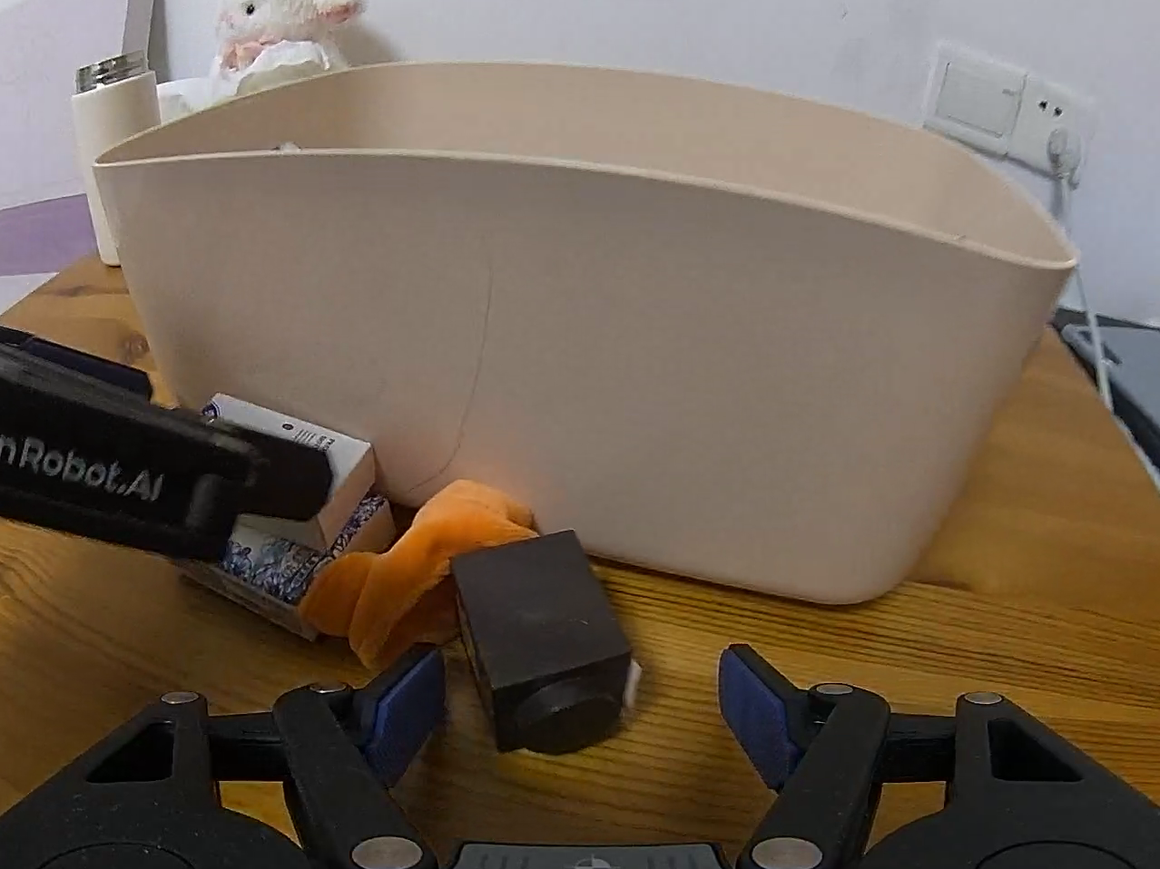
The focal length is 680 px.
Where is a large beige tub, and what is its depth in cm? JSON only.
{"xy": [733, 332], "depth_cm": 13.3}
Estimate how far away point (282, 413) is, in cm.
19.3
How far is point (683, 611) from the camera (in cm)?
19.6
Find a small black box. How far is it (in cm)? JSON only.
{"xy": [547, 648], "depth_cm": 14.6}
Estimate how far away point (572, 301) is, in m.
0.14
